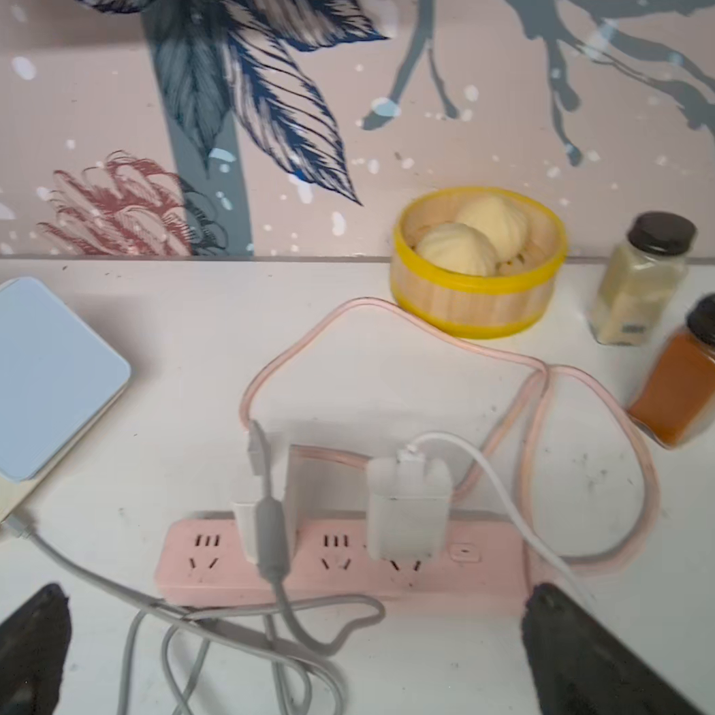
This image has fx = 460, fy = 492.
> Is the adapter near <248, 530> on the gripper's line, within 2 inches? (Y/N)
N.
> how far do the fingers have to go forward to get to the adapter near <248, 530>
13 centimeters.
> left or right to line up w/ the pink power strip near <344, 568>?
Right.
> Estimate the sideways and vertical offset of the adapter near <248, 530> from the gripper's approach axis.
Left by 3 centimeters, down by 12 centimeters.
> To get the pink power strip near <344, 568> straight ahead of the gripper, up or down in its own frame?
Down.
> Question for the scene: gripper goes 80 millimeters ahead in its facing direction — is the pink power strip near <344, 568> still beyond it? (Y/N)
Y.
